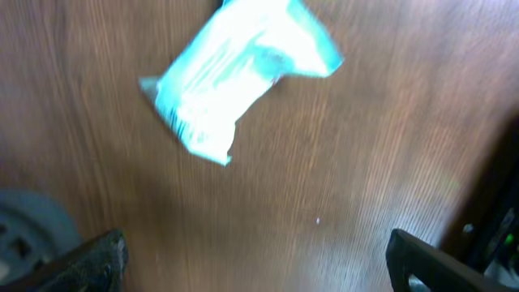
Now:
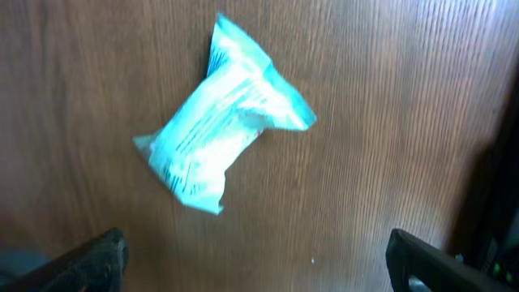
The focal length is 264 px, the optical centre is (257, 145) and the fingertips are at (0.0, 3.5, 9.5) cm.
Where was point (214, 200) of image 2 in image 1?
[222, 151]
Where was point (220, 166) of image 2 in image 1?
[230, 114]
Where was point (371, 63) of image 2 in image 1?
[407, 6]
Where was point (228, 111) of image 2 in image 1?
[244, 49]
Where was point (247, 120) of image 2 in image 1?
[264, 62]
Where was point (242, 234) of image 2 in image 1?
[249, 189]
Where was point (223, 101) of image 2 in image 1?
[239, 36]
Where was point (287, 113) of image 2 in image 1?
[310, 54]
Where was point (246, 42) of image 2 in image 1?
out of view
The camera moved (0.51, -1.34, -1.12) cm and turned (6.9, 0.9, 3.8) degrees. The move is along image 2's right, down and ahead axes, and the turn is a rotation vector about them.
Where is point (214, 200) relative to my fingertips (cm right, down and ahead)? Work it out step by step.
Same point in image 1: (222, 151)
Lens distortion: small, but the point shifts too little to triangulate reliably
Depth by eye ≈ 17.9 cm
Right of the camera = (x - centre x) · depth / focal length = (214 - 257) · 17.9 / 264 = -2.9 cm
Down from the camera = (y - centre y) · depth / focal length = (200 - 145) · 17.9 / 264 = 3.7 cm
From the fingertips = (right, down, depth) - fingertips = (-2.9, 3.7, 17.9) - (0.0, 3.5, 9.5) = (-2.9, 0.2, 8.4) cm
Between the fingers? no
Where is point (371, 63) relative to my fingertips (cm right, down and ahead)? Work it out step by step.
Same point in image 1: (407, 6)
Lens distortion: small
With the camera's turn undone = (407, 6) rotated by (-6.9, -0.9, -3.8) degrees = (386, 37)
Parallax in y = 37 - 63 = -26 px
Pixels from centre = 37 - 145 = -108 px
Depth = (focal length · move down - pixels from centre · move ahead) / parallax = (264 · (-1.34) - (-108) · (-1.12)) / (-26) = (-353.76 - 120.96) / (-26) = -474.72 / (-26) = 18.3 cm
Right of the camera = (x - centre x) · depth / focal length = (371 - 257) · 18.3 / 264 = 7.9 cm
Down from the camera = (y - centre y) · depth / focal length = (63 - 145) · 18.3 / 264 = -5.7 cm
From the fingertips = (right, down, depth) - fingertips = (7.9, -5.7, 18.3) - (0.0, 3.5, 9.5) = (7.9, -9.2, 8.8) cm
Between the fingers? no
